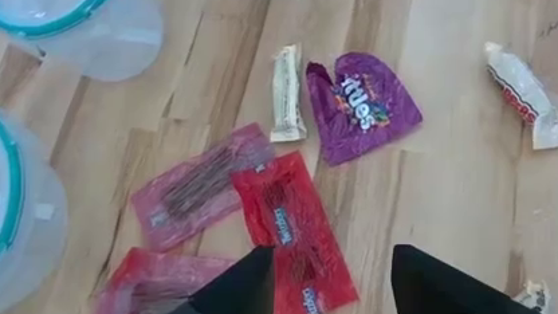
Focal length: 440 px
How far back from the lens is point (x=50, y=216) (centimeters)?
32.9 cm

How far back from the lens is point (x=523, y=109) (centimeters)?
29.1 cm

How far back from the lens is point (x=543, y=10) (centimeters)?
32.3 cm

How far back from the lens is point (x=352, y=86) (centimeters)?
32.3 cm

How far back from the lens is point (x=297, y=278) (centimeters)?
28.6 cm

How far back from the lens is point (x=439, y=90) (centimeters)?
31.8 cm

